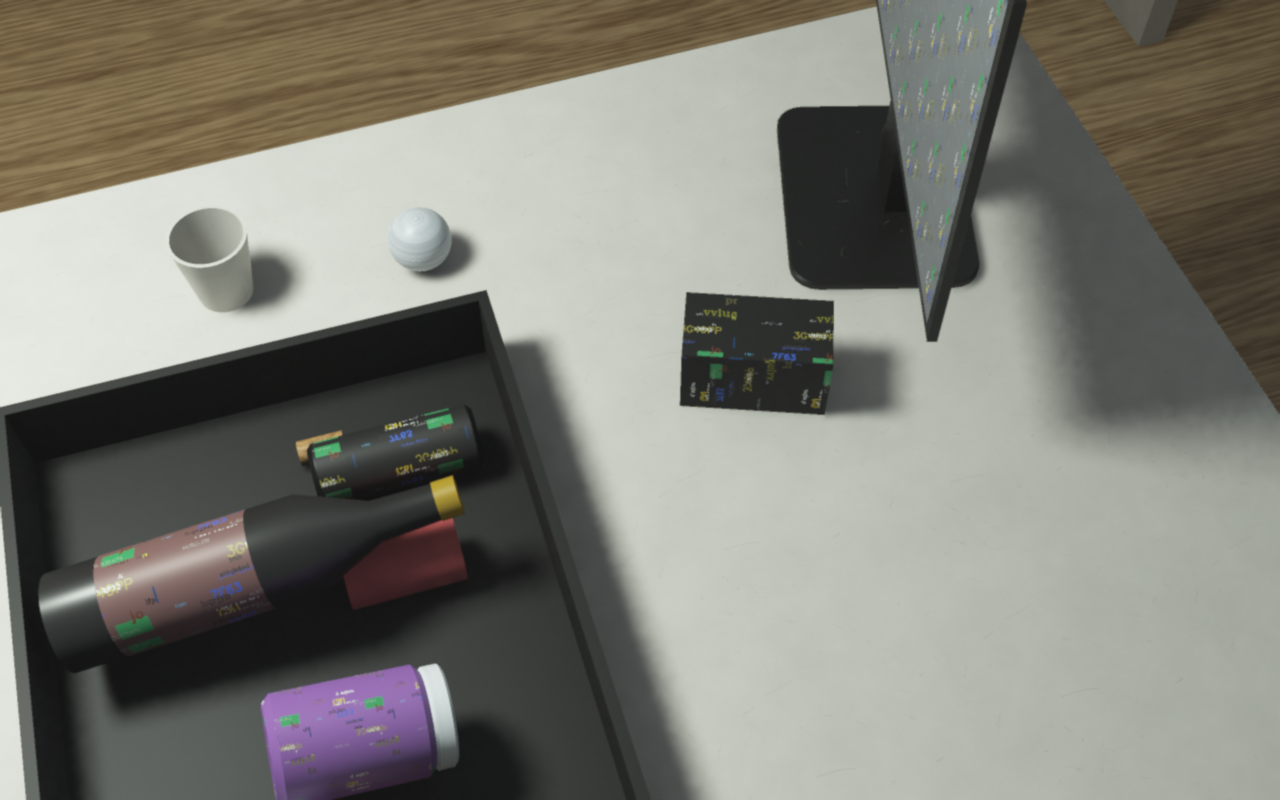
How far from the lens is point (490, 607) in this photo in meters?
1.189

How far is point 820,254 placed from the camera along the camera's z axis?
54.21 inches

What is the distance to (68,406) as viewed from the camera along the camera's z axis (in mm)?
1219

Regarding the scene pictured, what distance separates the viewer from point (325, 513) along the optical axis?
1.109 m

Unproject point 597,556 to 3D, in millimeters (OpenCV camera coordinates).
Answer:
(-34, 124, 1217)

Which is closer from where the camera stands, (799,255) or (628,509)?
(628,509)

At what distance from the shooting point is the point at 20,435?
48.41 inches

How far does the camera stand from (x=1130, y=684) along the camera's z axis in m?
1.155

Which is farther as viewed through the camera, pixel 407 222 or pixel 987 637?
pixel 407 222

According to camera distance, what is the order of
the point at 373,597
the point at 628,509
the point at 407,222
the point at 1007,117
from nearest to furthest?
1. the point at 373,597
2. the point at 628,509
3. the point at 407,222
4. the point at 1007,117

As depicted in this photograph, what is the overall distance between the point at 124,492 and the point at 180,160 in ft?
3.815

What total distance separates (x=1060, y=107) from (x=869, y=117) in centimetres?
19.0

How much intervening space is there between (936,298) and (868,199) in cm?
30.9

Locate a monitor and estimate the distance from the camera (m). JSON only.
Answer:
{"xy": [936, 151], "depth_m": 1.115}

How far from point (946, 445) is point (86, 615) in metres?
0.681

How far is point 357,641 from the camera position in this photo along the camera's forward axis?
3.849 feet

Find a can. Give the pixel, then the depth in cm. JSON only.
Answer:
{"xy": [396, 454], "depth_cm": 121.0}

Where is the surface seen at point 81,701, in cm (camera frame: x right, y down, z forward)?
(-41.6, 22.5, 114.6)

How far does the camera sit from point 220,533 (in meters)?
1.099
